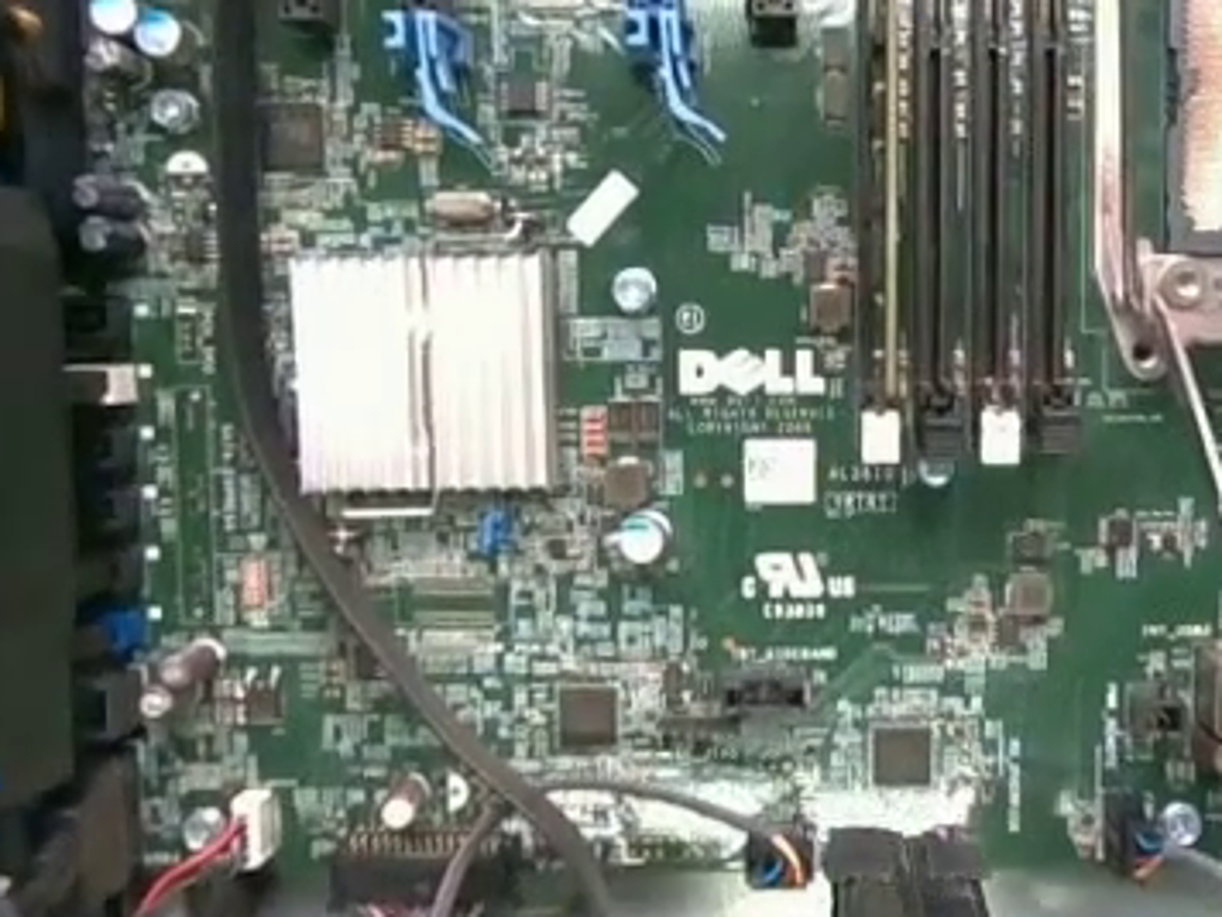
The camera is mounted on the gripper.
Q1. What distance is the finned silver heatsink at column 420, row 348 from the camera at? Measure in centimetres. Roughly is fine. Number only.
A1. 24

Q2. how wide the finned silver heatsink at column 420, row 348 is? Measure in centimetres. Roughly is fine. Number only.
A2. 4

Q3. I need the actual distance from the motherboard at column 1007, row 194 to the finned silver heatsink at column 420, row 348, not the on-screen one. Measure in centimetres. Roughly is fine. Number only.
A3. 11

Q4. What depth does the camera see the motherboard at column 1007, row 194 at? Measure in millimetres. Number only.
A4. 242

